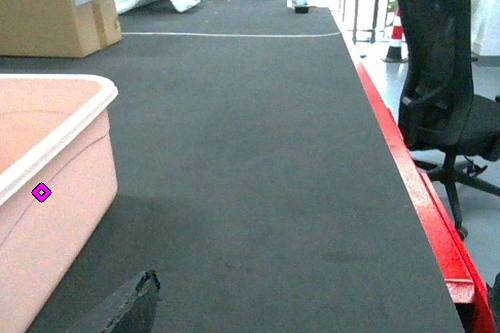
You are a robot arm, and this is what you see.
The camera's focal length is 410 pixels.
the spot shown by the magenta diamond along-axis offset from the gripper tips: 216 mm.
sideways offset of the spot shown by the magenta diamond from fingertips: 214 mm to the left.
